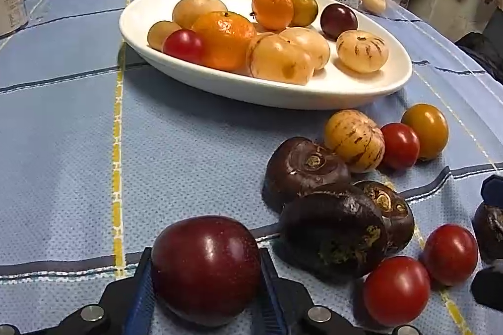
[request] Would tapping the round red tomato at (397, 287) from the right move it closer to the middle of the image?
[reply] yes
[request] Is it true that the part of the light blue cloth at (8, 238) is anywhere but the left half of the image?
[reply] no
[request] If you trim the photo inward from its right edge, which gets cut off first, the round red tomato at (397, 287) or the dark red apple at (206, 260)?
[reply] the round red tomato
